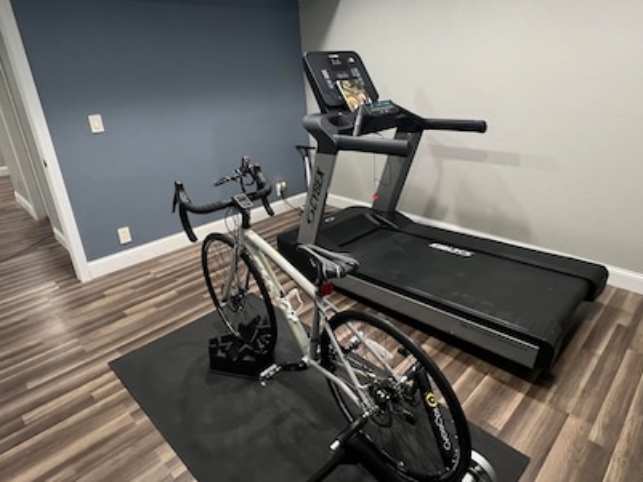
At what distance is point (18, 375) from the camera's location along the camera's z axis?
2.51m

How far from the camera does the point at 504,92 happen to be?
2.77m

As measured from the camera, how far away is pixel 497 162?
2984mm

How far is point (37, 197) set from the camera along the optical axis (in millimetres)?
4812

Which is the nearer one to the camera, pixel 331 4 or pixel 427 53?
pixel 427 53

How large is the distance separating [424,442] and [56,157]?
310 cm

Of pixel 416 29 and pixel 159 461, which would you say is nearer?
pixel 159 461

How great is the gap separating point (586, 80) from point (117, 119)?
342 centimetres

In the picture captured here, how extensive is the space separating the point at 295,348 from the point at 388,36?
2.67 m

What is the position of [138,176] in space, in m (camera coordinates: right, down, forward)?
(-1.48, -0.56, 3.57)

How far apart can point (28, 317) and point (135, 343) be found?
96 centimetres

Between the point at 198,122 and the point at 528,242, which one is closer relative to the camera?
the point at 528,242

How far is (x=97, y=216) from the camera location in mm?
3437

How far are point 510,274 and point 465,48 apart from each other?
1.73 meters

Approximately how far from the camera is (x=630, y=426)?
1.68 meters

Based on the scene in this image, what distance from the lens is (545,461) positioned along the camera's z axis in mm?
1614

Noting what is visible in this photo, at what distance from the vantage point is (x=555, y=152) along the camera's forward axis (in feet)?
8.65

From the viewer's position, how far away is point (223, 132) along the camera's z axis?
3.94 m

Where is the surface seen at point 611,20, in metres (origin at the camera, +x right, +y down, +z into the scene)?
(1.75, -1.33, 2.15)

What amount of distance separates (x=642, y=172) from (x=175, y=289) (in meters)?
3.28

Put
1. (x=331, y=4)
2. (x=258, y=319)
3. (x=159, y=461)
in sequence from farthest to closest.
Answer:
(x=331, y=4) > (x=258, y=319) > (x=159, y=461)

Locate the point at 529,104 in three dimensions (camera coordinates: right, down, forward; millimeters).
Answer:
(1488, -972, 2662)

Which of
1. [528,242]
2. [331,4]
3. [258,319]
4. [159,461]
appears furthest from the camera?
[331,4]
